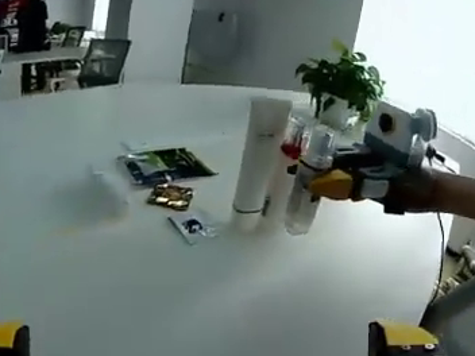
Operator: From this photo, how wide is the tall white tube near (269,113) (cm)? Just the number.
Robot: 4.3
Operator: which is deeper the tall white tube near (269,113) or the potted plant
Robot: potted plant
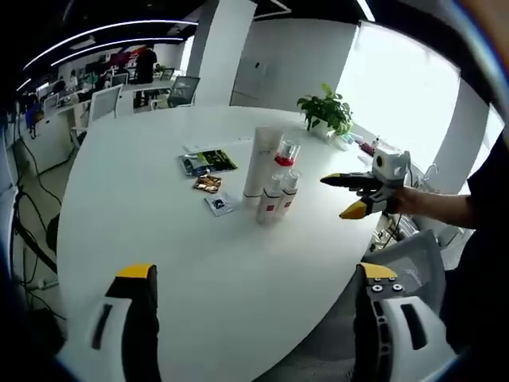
Operator: which is deeper the tall white tube or the potted plant
Robot: potted plant
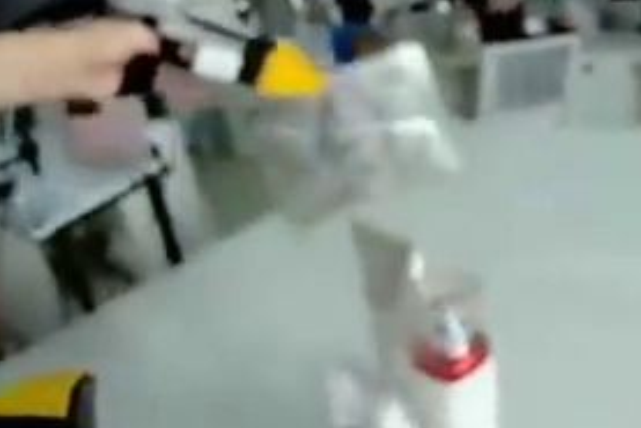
Operator: which is deeper the bottle near (452,392) or the soft crinkly packet
Robot: soft crinkly packet
